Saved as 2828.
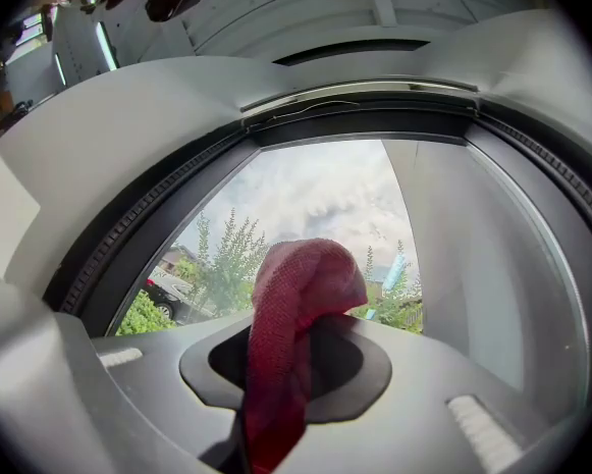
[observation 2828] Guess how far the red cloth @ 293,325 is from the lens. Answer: 2.7 inches
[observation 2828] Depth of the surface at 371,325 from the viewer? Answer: 2.7 inches
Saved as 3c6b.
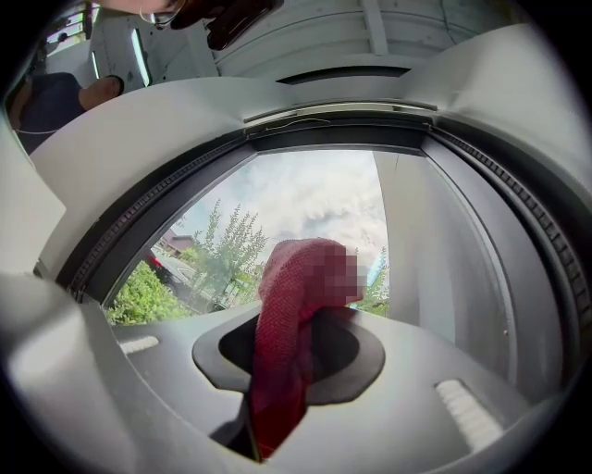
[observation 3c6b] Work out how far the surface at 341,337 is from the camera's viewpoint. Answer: 2.4 inches
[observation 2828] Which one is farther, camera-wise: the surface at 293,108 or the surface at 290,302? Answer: the surface at 293,108
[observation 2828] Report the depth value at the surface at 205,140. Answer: 13.1 inches
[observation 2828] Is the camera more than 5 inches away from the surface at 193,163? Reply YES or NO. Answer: YES
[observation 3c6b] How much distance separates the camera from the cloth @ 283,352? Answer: 2.5 inches
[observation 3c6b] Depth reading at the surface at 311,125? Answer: 15.3 inches
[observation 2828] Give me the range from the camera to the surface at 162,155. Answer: 9.9 inches
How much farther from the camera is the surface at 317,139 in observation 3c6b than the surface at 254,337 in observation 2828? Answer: 15.0 inches
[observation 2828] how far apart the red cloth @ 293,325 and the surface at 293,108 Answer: 19.8 inches
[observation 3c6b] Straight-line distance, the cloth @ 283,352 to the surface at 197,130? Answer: 23.3 inches
